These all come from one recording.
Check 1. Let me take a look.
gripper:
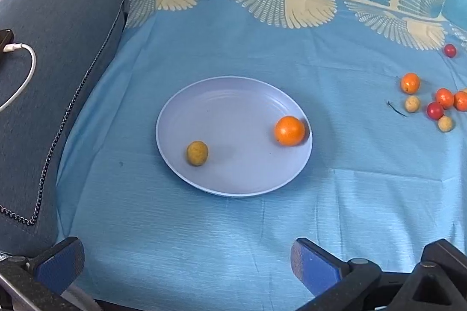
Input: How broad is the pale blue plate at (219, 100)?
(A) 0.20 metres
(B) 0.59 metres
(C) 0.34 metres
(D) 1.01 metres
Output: (A) 0.20 metres
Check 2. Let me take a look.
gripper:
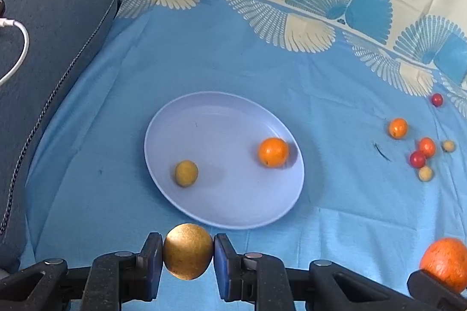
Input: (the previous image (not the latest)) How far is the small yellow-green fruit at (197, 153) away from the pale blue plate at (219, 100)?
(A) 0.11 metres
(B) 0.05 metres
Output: (A) 0.11 metres
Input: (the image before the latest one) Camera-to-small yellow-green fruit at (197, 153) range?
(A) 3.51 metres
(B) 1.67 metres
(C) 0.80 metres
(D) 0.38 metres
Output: (D) 0.38 metres
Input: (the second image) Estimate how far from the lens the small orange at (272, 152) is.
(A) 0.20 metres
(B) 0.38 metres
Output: (B) 0.38 metres
